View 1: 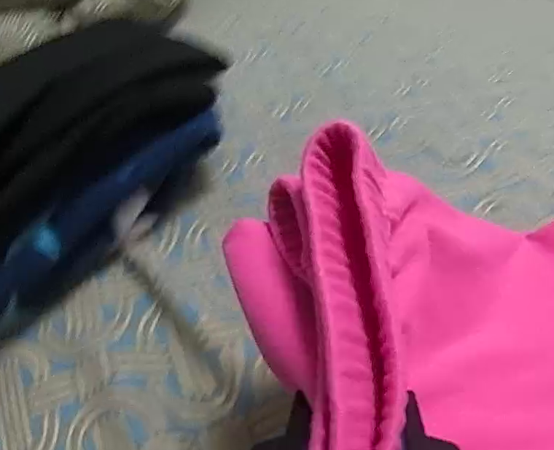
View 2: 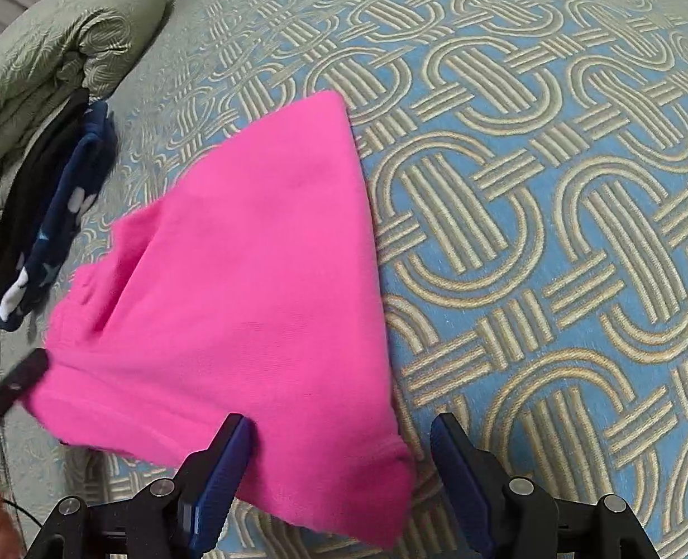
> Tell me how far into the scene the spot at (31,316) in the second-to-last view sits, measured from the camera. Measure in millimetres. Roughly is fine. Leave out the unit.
247
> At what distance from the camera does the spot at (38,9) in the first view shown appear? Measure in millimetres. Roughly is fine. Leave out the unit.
497
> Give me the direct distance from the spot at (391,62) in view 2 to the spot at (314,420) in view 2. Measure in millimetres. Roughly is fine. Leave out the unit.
205
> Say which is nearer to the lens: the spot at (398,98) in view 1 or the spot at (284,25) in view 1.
spot at (398,98) in view 1
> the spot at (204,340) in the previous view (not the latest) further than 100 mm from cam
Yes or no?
yes
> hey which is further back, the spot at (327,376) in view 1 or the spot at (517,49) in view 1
spot at (517,49) in view 1
